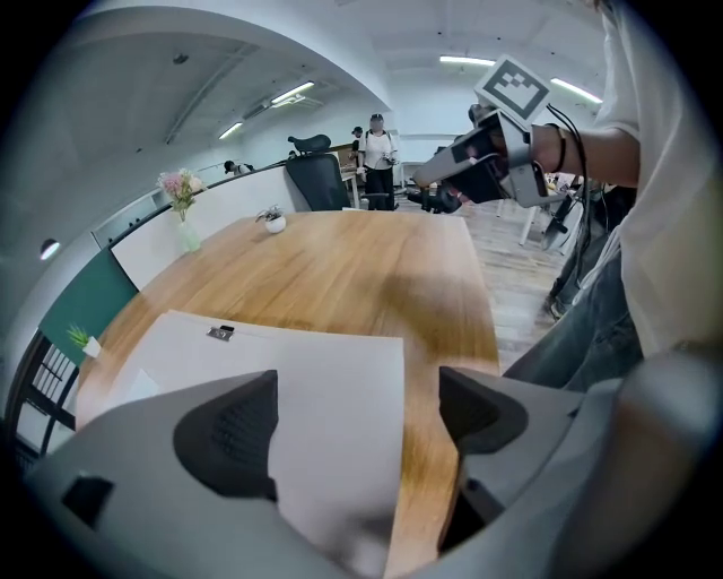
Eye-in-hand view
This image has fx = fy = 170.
<question>I need to know which is nearer the camera, point (420, 370) or point (292, 290).</question>
<answer>point (420, 370)</answer>
<question>Depth of point (279, 153) minus depth of point (289, 362), in mm? A rough figure will do.</question>
<answer>4063</answer>
<question>I want to know how far point (217, 175) is from the camera. In mm, please. A rough figure will do.</question>
<answer>3674</answer>
<question>When you look at this picture and think about how far things are from the camera, which would you say is nearer, point (397, 217) or point (281, 155)?</question>
<answer>point (397, 217)</answer>
